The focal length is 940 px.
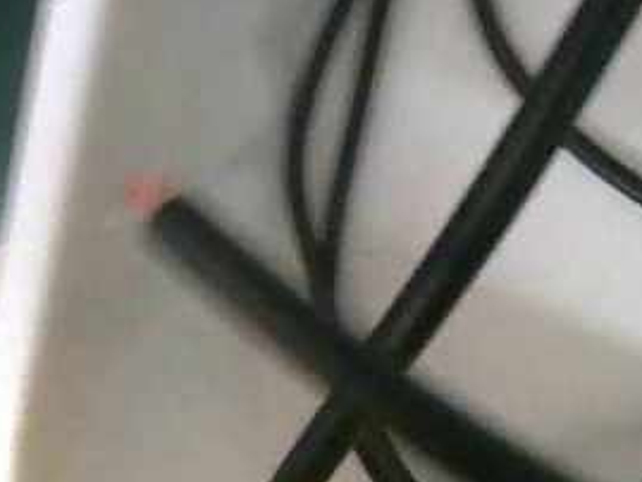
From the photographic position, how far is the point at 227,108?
11.7cm

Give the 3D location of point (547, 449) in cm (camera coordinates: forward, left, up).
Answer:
(14.4, -3.3, -3.1)

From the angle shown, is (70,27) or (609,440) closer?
(70,27)

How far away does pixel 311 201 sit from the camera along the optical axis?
0.460ft

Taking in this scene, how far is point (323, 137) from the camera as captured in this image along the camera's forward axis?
0.446ft

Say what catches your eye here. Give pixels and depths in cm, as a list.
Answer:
- white bin (168, 8): 9.4 cm

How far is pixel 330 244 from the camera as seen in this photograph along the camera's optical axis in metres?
0.141

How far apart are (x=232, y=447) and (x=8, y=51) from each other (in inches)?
3.43

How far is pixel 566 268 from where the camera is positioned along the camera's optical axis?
0.134 m

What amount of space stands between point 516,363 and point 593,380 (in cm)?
1.1

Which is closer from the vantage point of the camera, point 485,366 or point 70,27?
point 70,27

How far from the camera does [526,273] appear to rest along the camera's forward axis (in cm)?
13.6

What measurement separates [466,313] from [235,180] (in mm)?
40

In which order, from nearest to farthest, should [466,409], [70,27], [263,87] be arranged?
[70,27] < [263,87] < [466,409]

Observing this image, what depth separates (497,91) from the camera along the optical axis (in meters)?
0.129

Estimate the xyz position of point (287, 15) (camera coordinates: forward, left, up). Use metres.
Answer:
(0.124, 0.005, 0.030)

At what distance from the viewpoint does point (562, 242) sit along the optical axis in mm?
134
